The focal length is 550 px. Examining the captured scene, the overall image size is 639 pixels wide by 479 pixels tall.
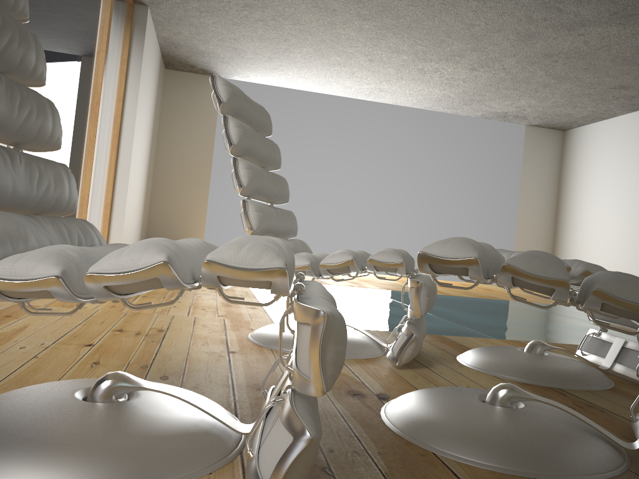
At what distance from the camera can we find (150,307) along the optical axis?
0.88 meters

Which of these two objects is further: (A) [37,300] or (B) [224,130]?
(A) [37,300]

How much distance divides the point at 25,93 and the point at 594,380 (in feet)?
6.15

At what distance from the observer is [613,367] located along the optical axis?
2061 mm

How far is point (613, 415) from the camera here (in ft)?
5.04

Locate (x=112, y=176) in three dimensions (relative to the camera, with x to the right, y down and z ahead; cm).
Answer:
(-193, -44, 515)

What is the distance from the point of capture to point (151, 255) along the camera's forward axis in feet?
2.62

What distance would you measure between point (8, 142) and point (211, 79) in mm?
971

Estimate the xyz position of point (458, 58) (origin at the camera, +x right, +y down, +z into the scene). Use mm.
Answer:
(1469, -1727, 5824)

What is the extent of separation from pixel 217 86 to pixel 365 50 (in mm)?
4142

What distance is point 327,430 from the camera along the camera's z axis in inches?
46.1

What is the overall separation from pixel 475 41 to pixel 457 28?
357 millimetres

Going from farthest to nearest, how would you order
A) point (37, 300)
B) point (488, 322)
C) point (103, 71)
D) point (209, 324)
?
point (103, 71) → point (488, 322) → point (37, 300) → point (209, 324)

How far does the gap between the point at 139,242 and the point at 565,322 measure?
3668 millimetres

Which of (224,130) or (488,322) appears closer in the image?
(224,130)

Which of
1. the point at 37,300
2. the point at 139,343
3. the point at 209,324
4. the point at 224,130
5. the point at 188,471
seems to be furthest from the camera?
the point at 37,300

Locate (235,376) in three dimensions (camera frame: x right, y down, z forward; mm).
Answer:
(-233, 426, 1534)

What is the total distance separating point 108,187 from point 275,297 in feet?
15.1

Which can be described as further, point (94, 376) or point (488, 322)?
point (488, 322)

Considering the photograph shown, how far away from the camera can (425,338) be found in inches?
100

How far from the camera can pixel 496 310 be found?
4.27 m

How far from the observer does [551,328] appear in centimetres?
345

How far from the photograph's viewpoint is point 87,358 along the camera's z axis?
156cm
